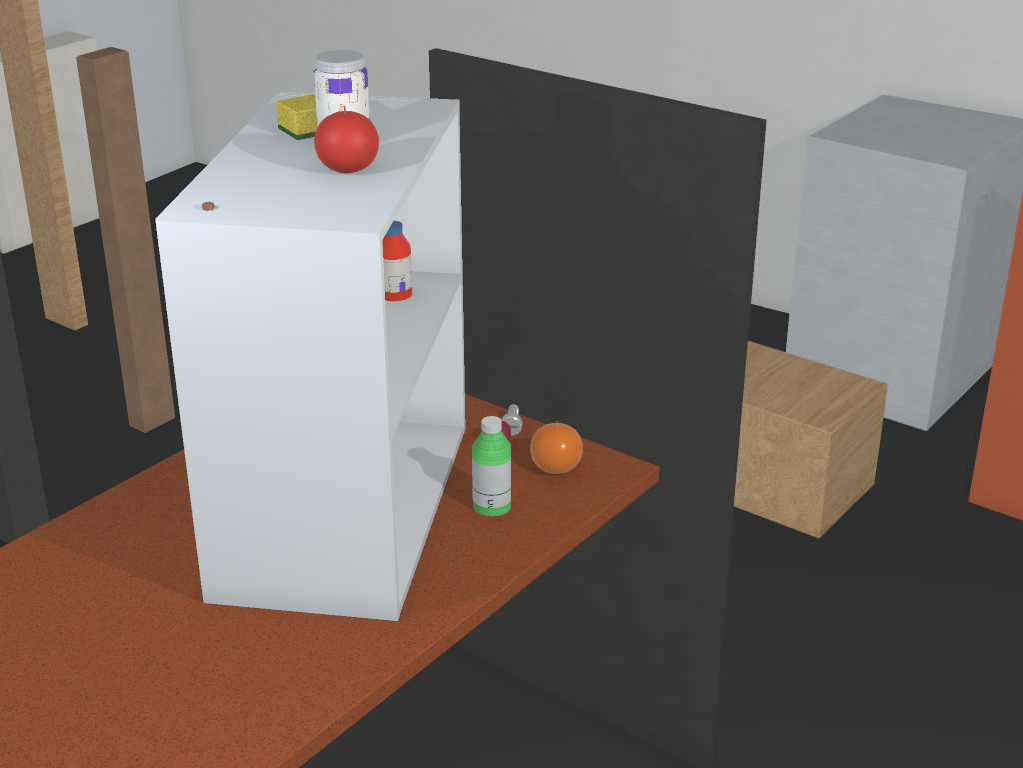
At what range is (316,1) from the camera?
17.464 ft

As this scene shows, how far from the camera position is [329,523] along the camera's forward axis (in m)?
1.940

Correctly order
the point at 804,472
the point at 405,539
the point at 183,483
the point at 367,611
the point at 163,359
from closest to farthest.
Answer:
1. the point at 367,611
2. the point at 405,539
3. the point at 183,483
4. the point at 804,472
5. the point at 163,359

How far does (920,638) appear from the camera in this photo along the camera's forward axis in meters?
3.274

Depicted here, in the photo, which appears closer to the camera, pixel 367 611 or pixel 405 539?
pixel 367 611

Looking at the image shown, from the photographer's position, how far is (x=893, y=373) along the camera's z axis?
13.356 ft

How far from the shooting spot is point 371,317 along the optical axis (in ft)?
5.853

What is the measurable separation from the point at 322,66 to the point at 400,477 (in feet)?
2.225

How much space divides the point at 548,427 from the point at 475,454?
6.79 inches

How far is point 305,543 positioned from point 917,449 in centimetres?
246.2

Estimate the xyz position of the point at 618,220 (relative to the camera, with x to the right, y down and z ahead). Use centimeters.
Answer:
(18.4, -28.1, 250.9)

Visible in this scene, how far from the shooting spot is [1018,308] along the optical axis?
3.473 metres

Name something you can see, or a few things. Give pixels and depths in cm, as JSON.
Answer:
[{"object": "bottle", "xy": [397, 264], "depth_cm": 219.0}]

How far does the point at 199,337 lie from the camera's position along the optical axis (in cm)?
183.4

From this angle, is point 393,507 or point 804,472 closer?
point 393,507

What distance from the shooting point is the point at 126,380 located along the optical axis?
13.208 feet

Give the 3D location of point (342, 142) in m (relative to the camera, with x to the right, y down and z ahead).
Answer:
(-0.216, -0.307, 1.862)

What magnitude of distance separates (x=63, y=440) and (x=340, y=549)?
7.606 ft
